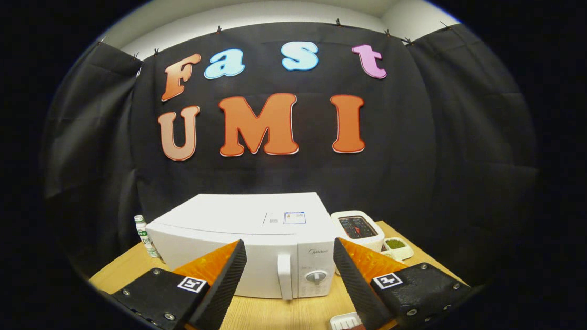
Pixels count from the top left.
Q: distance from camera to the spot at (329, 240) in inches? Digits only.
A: 9.4
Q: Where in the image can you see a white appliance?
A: (357, 228)
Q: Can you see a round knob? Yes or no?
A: Yes
